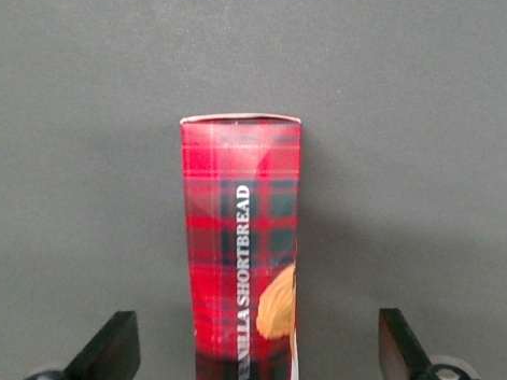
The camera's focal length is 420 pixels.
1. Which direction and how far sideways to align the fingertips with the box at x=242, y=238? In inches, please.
0.1 in left
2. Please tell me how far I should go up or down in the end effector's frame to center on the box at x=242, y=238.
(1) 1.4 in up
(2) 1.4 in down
1
